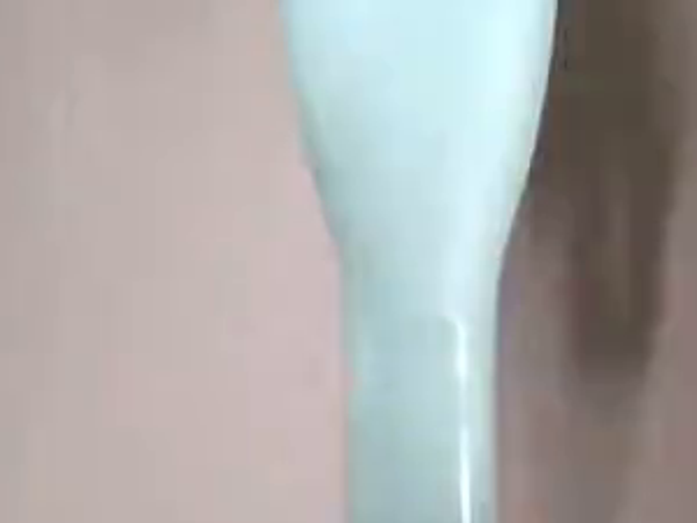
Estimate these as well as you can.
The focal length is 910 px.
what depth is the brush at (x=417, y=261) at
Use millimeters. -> 148 millimeters
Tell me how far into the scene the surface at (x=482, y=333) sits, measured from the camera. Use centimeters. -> 15.0 centimeters
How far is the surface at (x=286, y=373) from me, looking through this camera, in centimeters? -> 27.4 centimeters
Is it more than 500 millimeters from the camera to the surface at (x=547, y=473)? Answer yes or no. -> No
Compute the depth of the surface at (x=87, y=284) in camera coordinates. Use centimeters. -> 28.3 centimeters
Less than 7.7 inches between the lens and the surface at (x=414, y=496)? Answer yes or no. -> Yes
